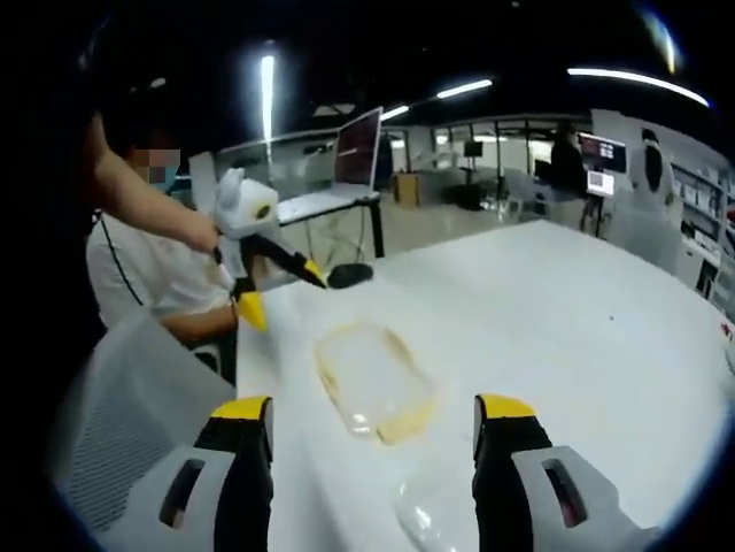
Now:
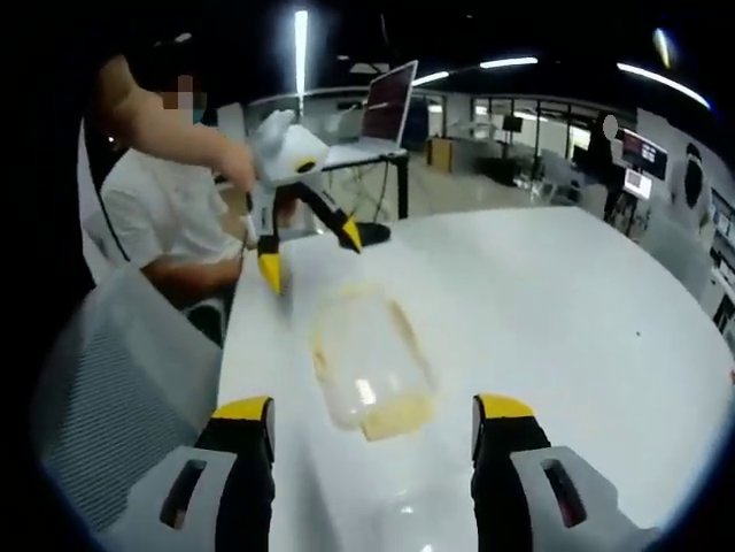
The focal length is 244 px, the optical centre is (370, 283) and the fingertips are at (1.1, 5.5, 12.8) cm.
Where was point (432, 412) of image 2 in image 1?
[436, 417]
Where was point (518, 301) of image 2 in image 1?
[498, 313]
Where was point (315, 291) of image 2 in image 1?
[312, 326]
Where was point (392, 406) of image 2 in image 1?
[399, 416]
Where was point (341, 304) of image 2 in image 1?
[339, 335]
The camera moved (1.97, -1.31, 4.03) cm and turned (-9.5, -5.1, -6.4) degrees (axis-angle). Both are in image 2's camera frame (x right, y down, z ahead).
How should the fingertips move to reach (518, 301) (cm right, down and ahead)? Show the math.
Same point in image 1: (498, 313)
Lens distortion: too large to triangulate
Estimated depth ≈ 30.5 cm
Right of the camera ≈ 21.2 cm
Down from the camera ≈ 2.7 cm
Offset = (right, down, depth) − fingertips = (21.2, 2.7, 30.5) − (1.1, 5.5, 12.8) = (20.1, -2.8, 17.7) cm
Would the fingertips close on that exact spot? no
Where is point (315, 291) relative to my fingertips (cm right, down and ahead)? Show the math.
Same point in image 1: (312, 326)
Lens distortion: small
With the camera's turn undone = (312, 326) rotated by (9.5, 5.1, 6.4) degrees = (333, 279)
Shift in x = 333 − 315 = 18 px
Pixels from centre = 333 − 370 = -37 px
Depth = (focal length × move right − pixels from centre × move ahead) / shift = (244 × 1.97 − (-37) × 4.03) / 18 = (480.68 − (-149.11)) / 18 = 629.79 / 18 = 35.0 cm
Right of the camera ≈ -8.1 cm
Down from the camera ≈ 1.2 cm
Offset = (right, down, depth) − fingertips = (-8.1, 1.2, 35.0) − (1.1, 5.5, 12.8) = (-9.2, -4.3, 22.2) cm
Would the fingertips close on that exact spot? no
